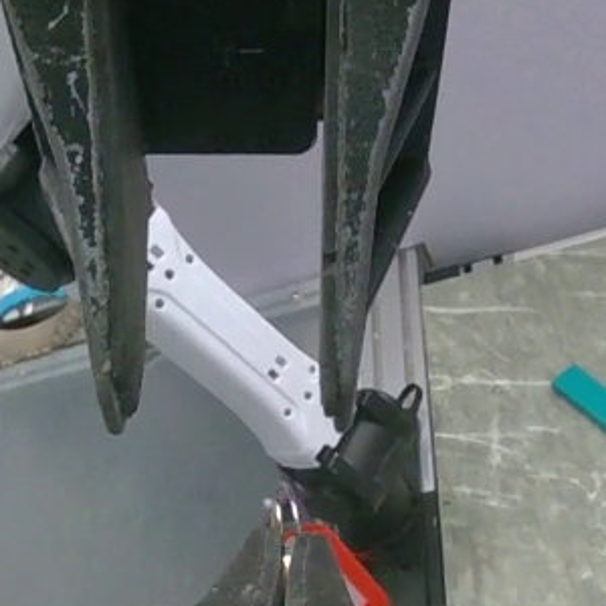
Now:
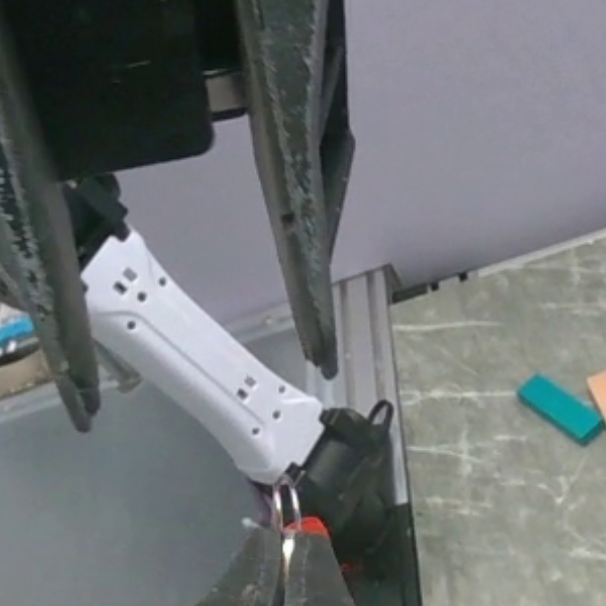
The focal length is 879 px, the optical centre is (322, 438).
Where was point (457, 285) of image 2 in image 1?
[491, 268]
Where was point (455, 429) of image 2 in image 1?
[486, 417]
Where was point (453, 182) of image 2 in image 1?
[495, 162]
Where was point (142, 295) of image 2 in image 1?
[169, 273]
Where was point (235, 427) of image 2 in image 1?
[266, 408]
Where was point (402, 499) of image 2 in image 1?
[429, 487]
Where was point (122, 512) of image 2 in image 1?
[139, 485]
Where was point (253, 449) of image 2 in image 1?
[285, 431]
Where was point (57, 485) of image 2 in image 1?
[73, 455]
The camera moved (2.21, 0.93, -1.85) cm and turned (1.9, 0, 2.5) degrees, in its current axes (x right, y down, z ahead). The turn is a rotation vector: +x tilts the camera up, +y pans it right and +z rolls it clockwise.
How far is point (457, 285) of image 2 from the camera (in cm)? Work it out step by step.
Same point in image 1: (491, 268)
Lens distortion: small
Corrected for the turn = (491, 268) rotated by (-1.9, 0, -2.5) degrees = (483, 291)
Parallax in x = 483 - 457 = 26 px
Pixels from centre = 483 - 322 = 161 px
Depth = (focal length · move right - pixels from centre · move ahead) / parallax = (879 · 2.21 - 161 · (-1.85)) / 26 = (1942.59 - (-297.85)) / 26 = 2240.44 / 26 = 86.2 cm
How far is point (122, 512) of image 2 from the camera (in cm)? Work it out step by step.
Same point in image 1: (139, 485)
Lens distortion: small
Corrected for the turn = (139, 485) rotated by (-1.9, 0, -2.5) degrees = (141, 522)
Parallax in x = 141 - 122 = 19 px
Pixels from centre = 141 - 322 = -181 px
Depth = (focal length · move right - pixels from centre · move ahead) / parallax = (879 · 2.21 - (-181) · (-1.85)) / 19 = (1942.59 - 334.85) / 19 = 1607.74 / 19 = 84.6 cm
